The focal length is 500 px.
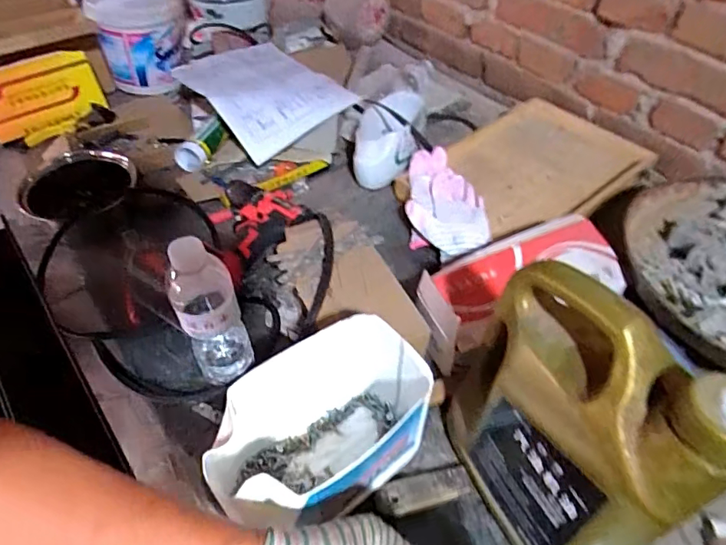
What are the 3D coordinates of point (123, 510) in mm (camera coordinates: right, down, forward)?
(-141, 140, 295)

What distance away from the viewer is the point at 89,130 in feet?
2.954

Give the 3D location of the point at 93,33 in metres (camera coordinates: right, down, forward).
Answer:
(-0.484, -0.429, 0.900)

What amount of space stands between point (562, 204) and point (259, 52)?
59.5 cm

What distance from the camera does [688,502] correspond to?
0.296m

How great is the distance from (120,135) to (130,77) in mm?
145

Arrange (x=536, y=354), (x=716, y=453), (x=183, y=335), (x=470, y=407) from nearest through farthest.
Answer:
1. (x=716, y=453)
2. (x=536, y=354)
3. (x=470, y=407)
4. (x=183, y=335)

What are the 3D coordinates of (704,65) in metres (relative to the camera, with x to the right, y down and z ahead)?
(0.501, -0.303, 0.736)

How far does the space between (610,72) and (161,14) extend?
2.664 ft

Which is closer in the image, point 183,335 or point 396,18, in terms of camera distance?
point 183,335

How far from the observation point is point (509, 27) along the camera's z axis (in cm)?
96.5

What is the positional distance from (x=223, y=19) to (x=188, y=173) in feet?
1.507

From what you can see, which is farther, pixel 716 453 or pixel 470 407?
pixel 470 407

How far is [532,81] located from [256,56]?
521mm

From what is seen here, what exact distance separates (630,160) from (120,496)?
2.808 ft

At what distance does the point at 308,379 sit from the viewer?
509mm

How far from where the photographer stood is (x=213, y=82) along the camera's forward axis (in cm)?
84.8

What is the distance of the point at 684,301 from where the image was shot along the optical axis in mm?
592

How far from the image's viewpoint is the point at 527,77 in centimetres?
96.8

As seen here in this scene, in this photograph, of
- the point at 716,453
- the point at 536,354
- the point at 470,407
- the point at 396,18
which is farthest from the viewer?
the point at 396,18

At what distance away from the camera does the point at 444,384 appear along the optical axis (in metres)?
0.579

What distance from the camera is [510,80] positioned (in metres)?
1.014

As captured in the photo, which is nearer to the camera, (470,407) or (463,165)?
(470,407)
